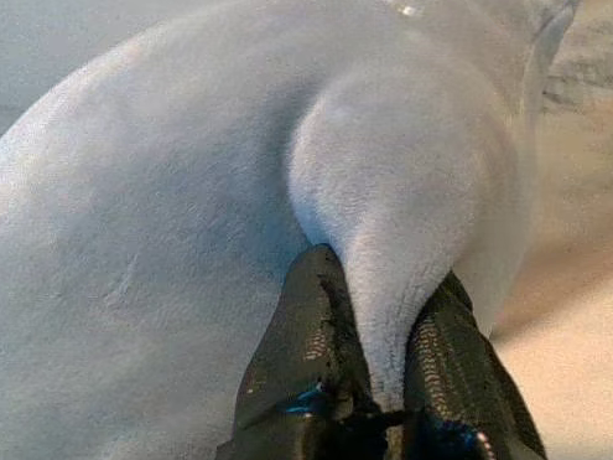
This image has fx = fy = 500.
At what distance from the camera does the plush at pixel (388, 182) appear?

It's about 8.5 centimetres away.

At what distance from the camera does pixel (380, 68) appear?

It's about 11.7 centimetres away.

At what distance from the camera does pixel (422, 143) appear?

It's about 9.1 centimetres away.

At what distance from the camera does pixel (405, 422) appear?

It's about 6.3 centimetres away.

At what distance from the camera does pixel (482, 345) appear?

It's about 6.7 centimetres away.

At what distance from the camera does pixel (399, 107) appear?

It's about 9.9 centimetres away.

